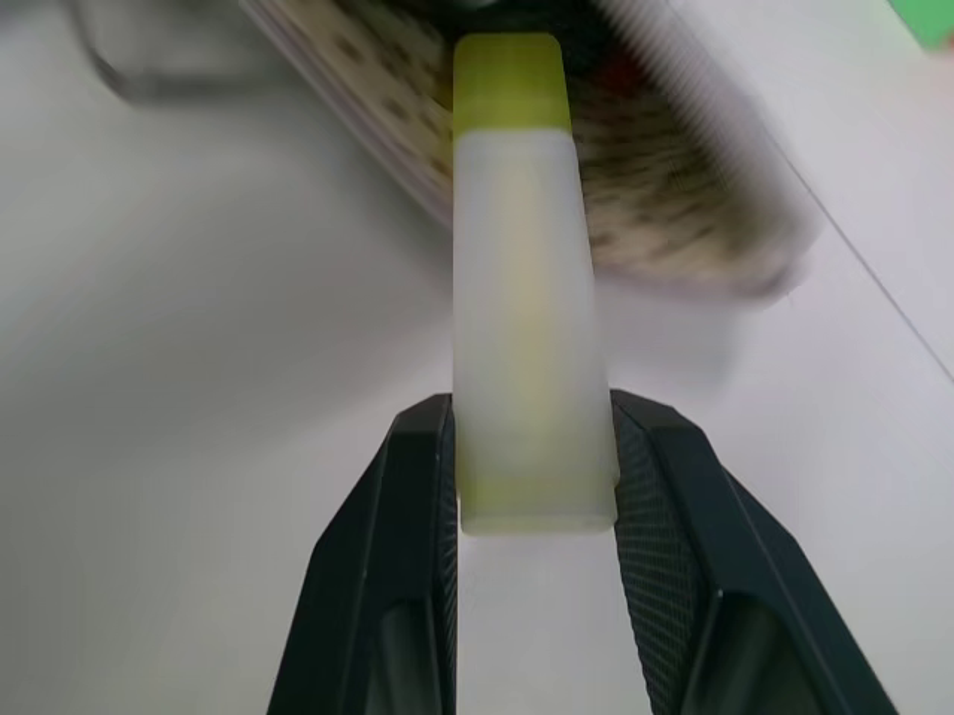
[request] How much jaw opening does the highlighter at x=523, y=298 require in inches?
[reply] 0.9 inches or so.
[request] The highlighter at x=523, y=298 is how far from the camera in inches?
[reply] About 3.7 inches from the camera.
